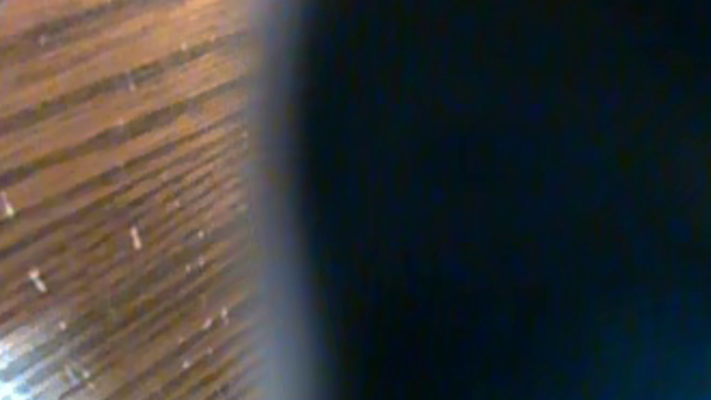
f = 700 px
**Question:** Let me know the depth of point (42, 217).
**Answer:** Around 91 mm.

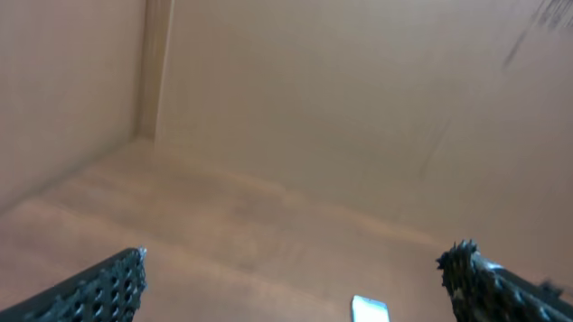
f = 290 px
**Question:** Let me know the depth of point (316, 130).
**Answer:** Around 841 mm.

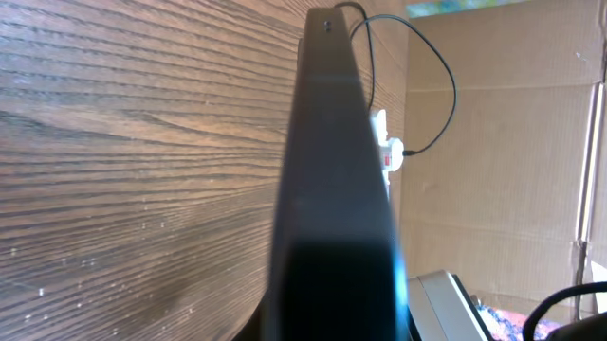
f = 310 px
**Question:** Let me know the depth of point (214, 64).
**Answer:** Around 217 mm.

